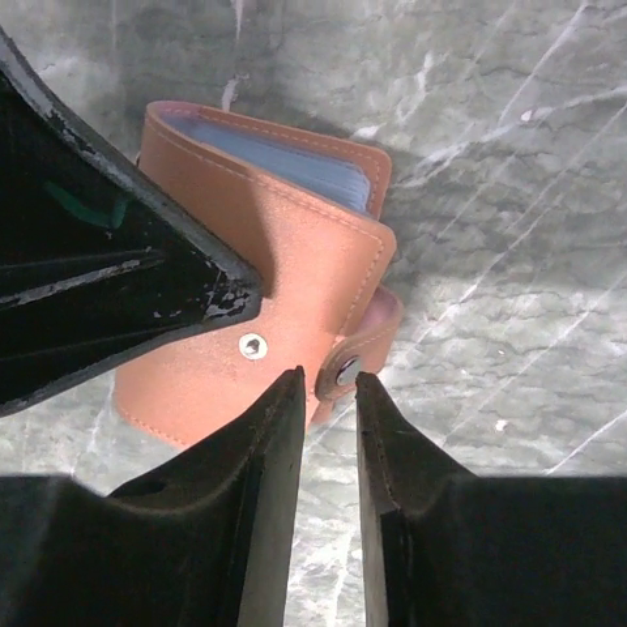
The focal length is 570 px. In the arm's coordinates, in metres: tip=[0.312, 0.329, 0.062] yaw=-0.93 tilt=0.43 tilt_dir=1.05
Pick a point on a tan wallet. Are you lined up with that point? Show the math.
Tan wallet: pixel (276, 183)
Where the gripper would land: (342, 343)
Gap right in the image ≈ -0.017 m
Gap up in the image ≈ 0.046 m
Image right, in the arm's axes = (cos(yaw), sin(yaw)) = (cos(-0.93), sin(-0.93)) = (0.598, -0.802)
Image up, in the arm's axes = (-sin(yaw), cos(yaw)) = (0.802, 0.598)
Move = gap right × image right + gap up × image up = -0.017 × (0.598, -0.802) + 0.046 × (0.802, 0.598) = (0.027, 0.041) m
Target = tip + move = (0.312, 0.329) + (0.027, 0.041) = (0.339, 0.370) m
Length of the move = √(0.027² + 0.041²) = 0.049 m
Lined up (within 0.02 m)? 0.049 ≥ 0.02, so no
